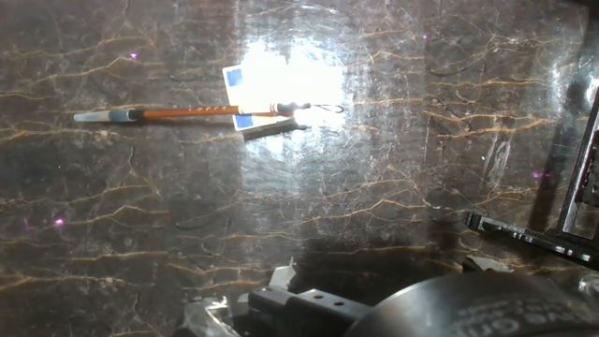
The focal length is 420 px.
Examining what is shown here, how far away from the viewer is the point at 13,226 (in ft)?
1.403

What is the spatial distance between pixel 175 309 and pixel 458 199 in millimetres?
305

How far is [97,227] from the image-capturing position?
427 mm

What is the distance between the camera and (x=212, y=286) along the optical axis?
1.406 feet

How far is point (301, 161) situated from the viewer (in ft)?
1.394

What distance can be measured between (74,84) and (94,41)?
1.87 inches

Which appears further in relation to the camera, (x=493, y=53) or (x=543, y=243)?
(x=493, y=53)

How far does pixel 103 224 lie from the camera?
42.7 centimetres

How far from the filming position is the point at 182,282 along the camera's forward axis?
1.406 ft

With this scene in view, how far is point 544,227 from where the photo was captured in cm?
42.5

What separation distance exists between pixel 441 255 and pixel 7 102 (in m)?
0.461

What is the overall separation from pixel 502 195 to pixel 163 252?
1.129 ft

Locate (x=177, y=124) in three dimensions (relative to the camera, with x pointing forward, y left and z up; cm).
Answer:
(42.4, 12.8, 4.6)

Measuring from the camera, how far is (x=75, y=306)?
430 mm

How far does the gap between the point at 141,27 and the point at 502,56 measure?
1.173ft

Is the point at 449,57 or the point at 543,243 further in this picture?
the point at 449,57

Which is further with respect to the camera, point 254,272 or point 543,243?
point 254,272

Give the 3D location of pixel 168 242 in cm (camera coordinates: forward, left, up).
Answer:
(42.8, 13.8, -7.2)

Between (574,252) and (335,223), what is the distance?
20.2 cm

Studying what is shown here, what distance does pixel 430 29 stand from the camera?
42.1cm

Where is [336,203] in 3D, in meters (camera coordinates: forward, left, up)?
(0.426, -0.031, -0.033)
